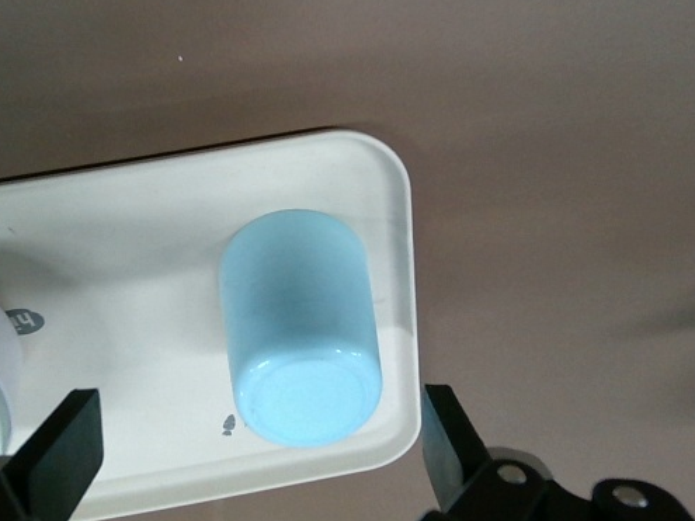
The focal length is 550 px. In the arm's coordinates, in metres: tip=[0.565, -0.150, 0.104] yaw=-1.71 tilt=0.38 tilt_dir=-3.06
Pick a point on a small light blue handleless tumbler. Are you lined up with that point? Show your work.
Small light blue handleless tumbler: pixel (296, 297)
Spot straight below the gripper: (258, 249)
Offset right in the image ≈ 0.014 m
Offset up in the image ≈ -0.004 m
Image right, in the arm's axes = (cos(yaw), sin(yaw)) = (cos(-1.71), sin(-1.71)) = (-0.139, -0.990)
Image up, in the arm's axes = (-sin(yaw), cos(yaw)) = (0.990, -0.139)
Move = offset right × image right + offset up × image up = 0.014 × (-0.139, -0.990) + (-0.004) × (0.990, -0.139) = (-0.006, -0.013) m
New position = tip + move = (0.565, -0.150) + (-0.006, -0.013) = (0.559, -0.163) m
Length of the move = √((-0.006)² + (-0.013)²) = 0.014 m
Lined up (within 0.02 m)? 0.014 < 0.02, so yes
